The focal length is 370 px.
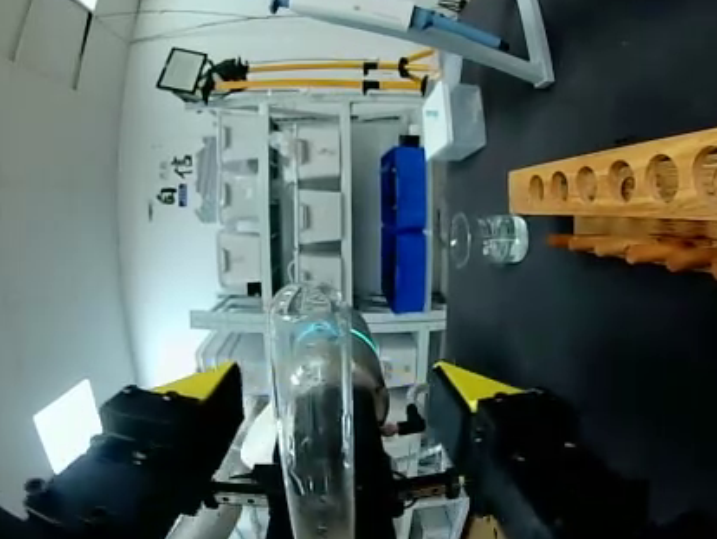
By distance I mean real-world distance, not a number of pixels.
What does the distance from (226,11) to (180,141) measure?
1.058 meters

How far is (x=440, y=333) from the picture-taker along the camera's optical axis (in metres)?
2.236

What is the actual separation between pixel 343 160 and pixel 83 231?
1.756 m

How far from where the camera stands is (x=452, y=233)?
44.2 centimetres

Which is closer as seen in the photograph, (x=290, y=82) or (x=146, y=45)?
(x=290, y=82)

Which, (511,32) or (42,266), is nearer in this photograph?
(511,32)

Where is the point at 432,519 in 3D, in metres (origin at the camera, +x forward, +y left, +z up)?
(2.408, -0.614, -2.023)

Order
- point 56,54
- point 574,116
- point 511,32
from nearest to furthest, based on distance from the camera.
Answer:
point 574,116, point 511,32, point 56,54

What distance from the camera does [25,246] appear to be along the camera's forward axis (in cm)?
133.6

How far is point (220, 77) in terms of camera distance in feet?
5.456

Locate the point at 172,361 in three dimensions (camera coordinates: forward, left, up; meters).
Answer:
(2.483, 1.407, -0.731)

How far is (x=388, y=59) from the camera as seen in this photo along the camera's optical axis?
217.7cm

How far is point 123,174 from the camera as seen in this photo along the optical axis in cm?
223.5

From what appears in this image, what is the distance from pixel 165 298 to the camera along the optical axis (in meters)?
2.400

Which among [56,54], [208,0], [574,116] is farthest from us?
[208,0]

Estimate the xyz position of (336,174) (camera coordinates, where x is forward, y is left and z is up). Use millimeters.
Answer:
(1775, 106, 473)

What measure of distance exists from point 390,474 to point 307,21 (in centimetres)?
268.8

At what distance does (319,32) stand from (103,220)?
2031 millimetres

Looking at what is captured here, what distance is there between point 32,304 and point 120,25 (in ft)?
6.920

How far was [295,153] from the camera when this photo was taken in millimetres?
1665

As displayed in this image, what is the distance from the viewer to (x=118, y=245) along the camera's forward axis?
232.0cm

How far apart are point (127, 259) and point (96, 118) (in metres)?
1.064
